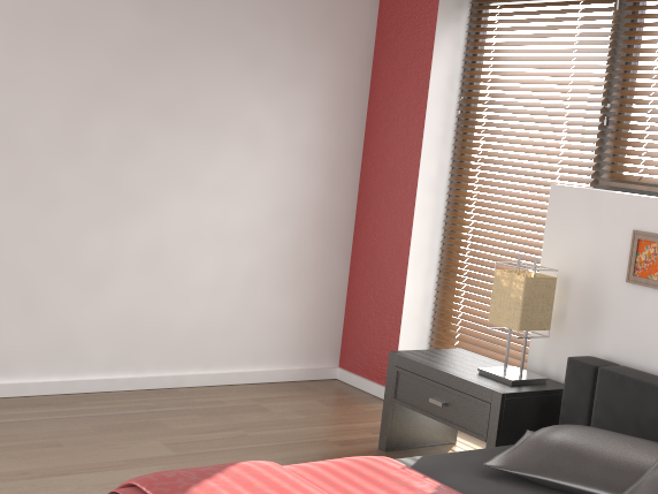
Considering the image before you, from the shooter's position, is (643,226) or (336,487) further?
(643,226)

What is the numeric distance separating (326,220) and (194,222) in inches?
29.4

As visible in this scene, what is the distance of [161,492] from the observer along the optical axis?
2.59 m

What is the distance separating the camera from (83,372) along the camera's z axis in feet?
15.6

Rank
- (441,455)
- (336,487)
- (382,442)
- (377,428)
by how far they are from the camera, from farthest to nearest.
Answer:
1. (377,428)
2. (382,442)
3. (441,455)
4. (336,487)

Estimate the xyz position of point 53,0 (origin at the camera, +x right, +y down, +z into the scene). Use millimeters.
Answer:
(-1161, -1043, 4458)

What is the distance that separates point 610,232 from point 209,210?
2.01 m

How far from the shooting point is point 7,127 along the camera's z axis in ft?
14.5

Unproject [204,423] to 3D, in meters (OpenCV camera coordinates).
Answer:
(-0.54, 0.76, 4.47)

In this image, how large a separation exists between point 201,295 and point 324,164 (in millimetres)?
936

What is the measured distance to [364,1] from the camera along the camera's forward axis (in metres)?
5.30

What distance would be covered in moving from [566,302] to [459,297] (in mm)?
1035

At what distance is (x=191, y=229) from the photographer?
16.3ft

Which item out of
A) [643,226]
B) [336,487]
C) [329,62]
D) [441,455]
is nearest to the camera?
[336,487]

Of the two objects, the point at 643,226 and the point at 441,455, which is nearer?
the point at 441,455

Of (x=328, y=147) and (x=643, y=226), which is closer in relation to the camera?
(x=643, y=226)

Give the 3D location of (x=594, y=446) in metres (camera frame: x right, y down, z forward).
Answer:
(0.81, 0.61, 3.05)

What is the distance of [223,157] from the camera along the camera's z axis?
5.00 m

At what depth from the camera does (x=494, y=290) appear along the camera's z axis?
13.0 feet

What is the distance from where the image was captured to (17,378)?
4.61 m

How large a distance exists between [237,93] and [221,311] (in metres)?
1.07

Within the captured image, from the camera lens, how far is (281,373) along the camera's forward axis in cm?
533

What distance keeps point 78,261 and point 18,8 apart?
1.11 meters
